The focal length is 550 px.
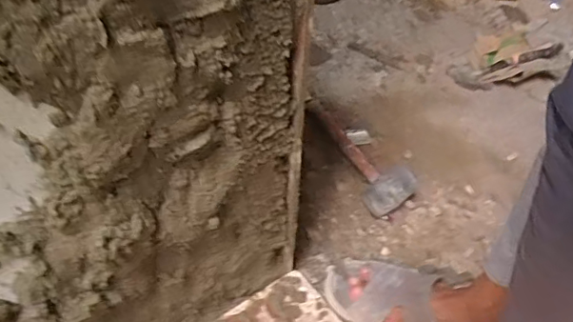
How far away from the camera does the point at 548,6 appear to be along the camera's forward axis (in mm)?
1505

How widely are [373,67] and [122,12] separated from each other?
3.188 feet

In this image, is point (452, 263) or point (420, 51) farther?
point (420, 51)

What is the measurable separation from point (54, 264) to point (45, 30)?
260 millimetres

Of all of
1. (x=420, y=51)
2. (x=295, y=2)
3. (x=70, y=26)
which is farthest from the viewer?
(x=420, y=51)

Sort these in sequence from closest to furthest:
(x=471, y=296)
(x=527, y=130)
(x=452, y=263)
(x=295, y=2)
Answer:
(x=295, y=2) → (x=471, y=296) → (x=452, y=263) → (x=527, y=130)

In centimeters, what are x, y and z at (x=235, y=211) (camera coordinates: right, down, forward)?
(-6.0, 6.0, 64.6)

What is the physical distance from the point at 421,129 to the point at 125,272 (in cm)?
73.8

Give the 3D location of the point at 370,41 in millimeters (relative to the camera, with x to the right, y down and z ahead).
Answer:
(209, -297, 1354)

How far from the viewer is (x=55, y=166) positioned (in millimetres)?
442

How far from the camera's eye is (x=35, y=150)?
42.6 centimetres

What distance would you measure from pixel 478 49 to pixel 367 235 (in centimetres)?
62.1

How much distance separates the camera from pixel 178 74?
0.435 metres

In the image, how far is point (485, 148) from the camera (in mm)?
1105

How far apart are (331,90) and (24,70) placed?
0.897 metres

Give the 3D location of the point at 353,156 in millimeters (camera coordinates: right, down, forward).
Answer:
(126, -8, 1028)

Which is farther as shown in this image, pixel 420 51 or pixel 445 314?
pixel 420 51

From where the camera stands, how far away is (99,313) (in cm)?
61.4

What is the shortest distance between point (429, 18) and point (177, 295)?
1052 mm

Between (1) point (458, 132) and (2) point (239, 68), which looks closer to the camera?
(2) point (239, 68)

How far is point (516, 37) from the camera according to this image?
133.8 centimetres

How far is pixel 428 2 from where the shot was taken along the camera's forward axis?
1.492m

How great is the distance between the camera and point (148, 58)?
407 mm
